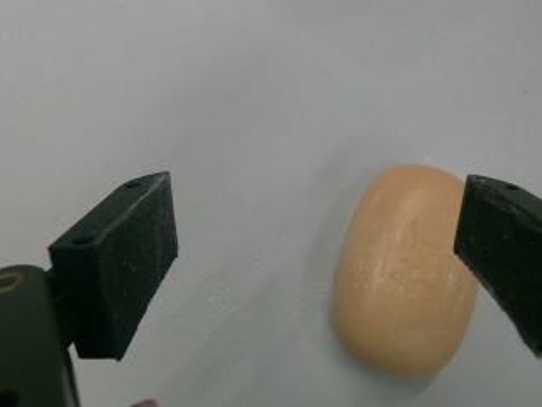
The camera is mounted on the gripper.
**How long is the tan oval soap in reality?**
3.5 inches.

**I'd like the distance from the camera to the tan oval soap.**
5.7 inches.

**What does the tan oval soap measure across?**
2.2 inches.

